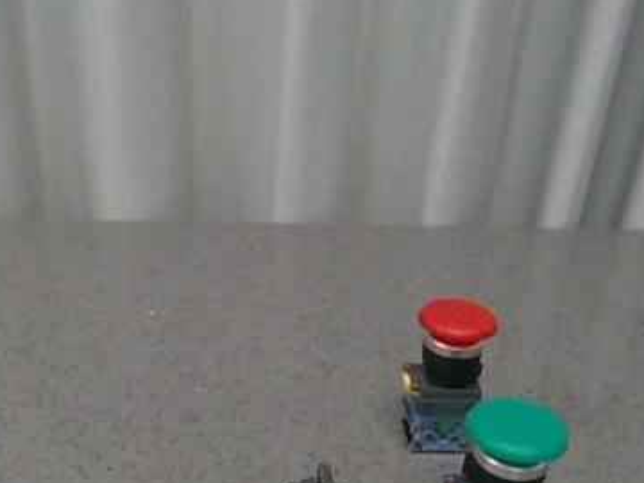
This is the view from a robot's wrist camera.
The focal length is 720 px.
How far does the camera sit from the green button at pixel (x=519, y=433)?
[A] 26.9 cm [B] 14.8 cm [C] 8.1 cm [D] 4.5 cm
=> [A]
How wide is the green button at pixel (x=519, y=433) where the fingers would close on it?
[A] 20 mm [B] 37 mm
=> [B]
